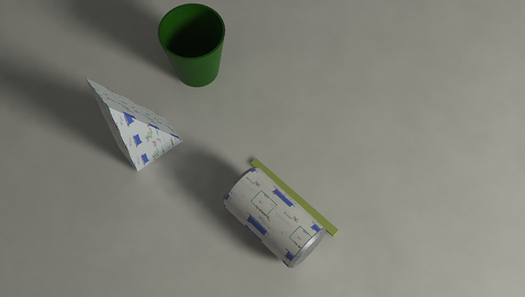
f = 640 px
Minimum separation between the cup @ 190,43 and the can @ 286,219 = 15 centimetres
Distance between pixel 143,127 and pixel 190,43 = 19 centimetres
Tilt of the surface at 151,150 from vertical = 0 deg
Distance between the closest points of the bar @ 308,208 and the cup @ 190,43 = 13 centimetres
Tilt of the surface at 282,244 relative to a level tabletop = 45 deg
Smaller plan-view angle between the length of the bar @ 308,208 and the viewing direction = 48 deg
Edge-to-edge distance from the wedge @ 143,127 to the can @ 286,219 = 11 centimetres
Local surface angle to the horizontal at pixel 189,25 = 82 deg
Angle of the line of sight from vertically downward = 24 deg
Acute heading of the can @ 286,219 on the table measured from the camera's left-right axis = 44 deg
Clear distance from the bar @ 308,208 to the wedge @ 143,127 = 10 centimetres
